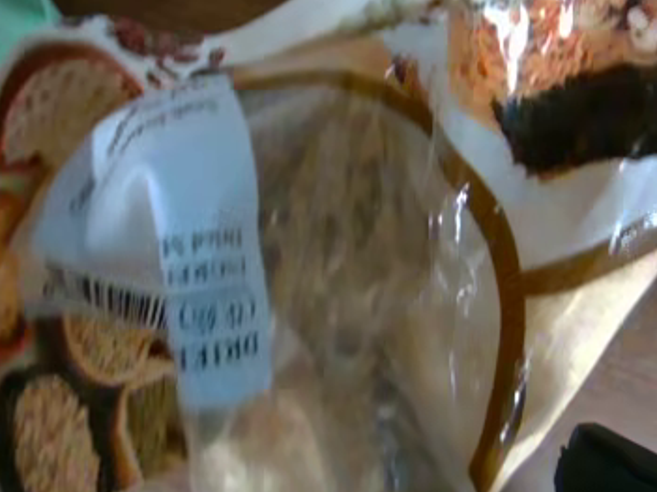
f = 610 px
### depth of point column 495, row 472
(Unit: centimeters) A rough figure will do. Number only.
10

### Estimate depth: point column 573, row 333. (Unit: centimeters) A rough figure will do. Number only.
9

### How far is point column 440, row 182 from me, looking through this camera? (Unit: centimeters) A rough figure will do. Number only.
9

### How far away does point column 87, row 399 sit from the point where this was shot? (Unit: centimeters) A rough figure will do. Number only.
8

### Distance from camera to point column 399, row 210: does it exceed 4.7 cm? (Y/N)
Y

### Depth to point column 577, row 382, please. (Unit: centimeters) A rough figure will do. Number only.
10

### How far is point column 545, row 320 from me, looking through this camera? (Unit: centimeters) A rough figure will do. Number only.
10

### Now find how far point column 495, row 472 is from point column 577, row 382. (Unit: centimeters) A rough figure will do. Number only.
2

